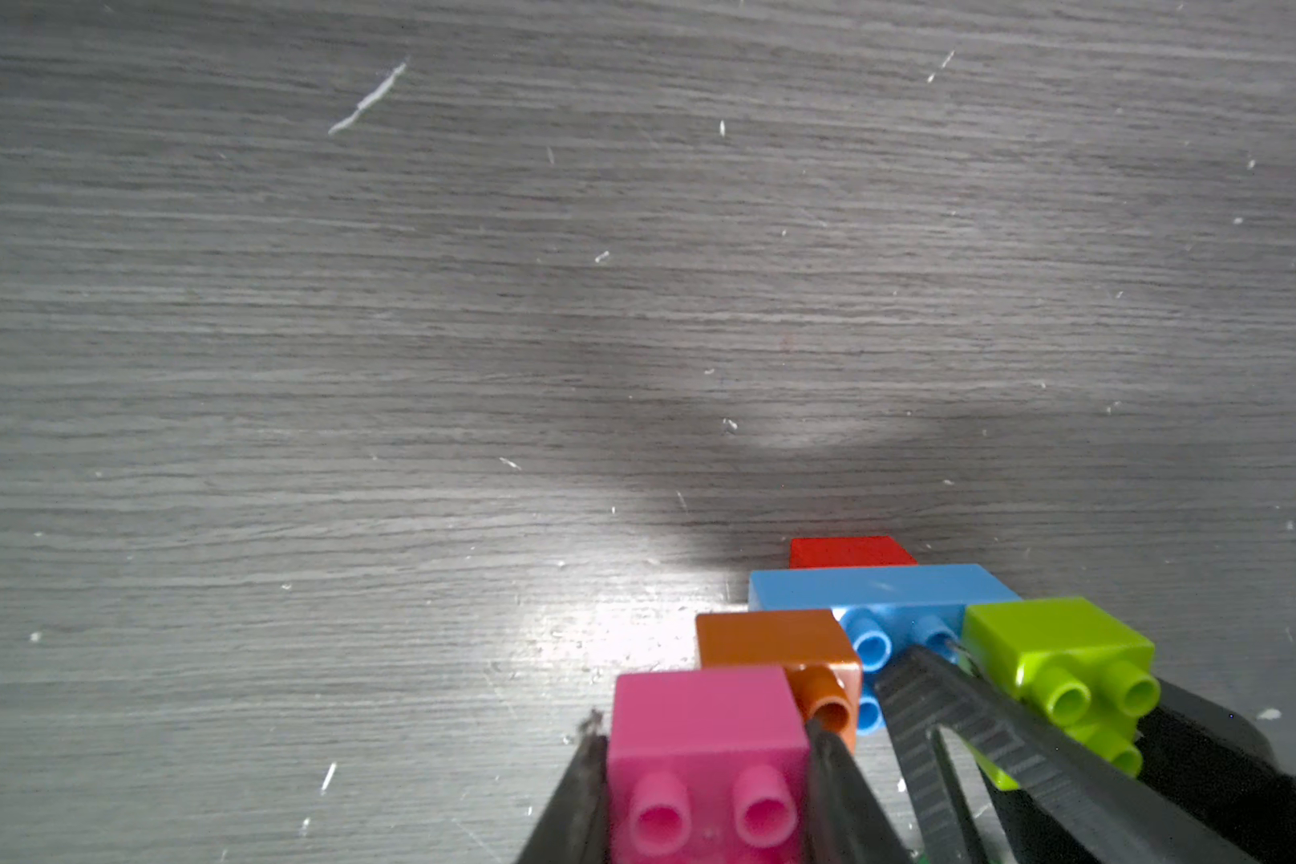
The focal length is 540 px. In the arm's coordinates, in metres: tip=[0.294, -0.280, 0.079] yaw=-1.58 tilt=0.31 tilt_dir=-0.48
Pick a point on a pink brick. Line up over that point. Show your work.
Pink brick: pixel (709, 801)
Going straight down, the gripper lands at: (702, 767)
Gap right in the picture ≈ -0.001 m
Gap up in the picture ≈ 0.009 m (as if seen from straight overhead; perspective puts the point's pixel below the landing spot)
Picture right, in the arm's axes = (cos(yaw), sin(yaw)) = (cos(-1.58), sin(-1.58)) = (-0.009, -1.000)
Picture up, in the arm's axes = (-sin(yaw), cos(yaw)) = (1.000, -0.009)
Move = gap right × picture right + gap up × picture up = -0.001 × (-0.009, -1.000) + 0.009 × (1.000, -0.009) = (0.009, 0.001) m
New position = tip + move = (0.294, -0.280) + (0.009, 0.001) = (0.303, -0.279) m
Length of the move = √(0.009² + 0.001²) = 0.009 m
Lined up to begin with (within 0.02 m)? 0.009 < 0.02, so yes
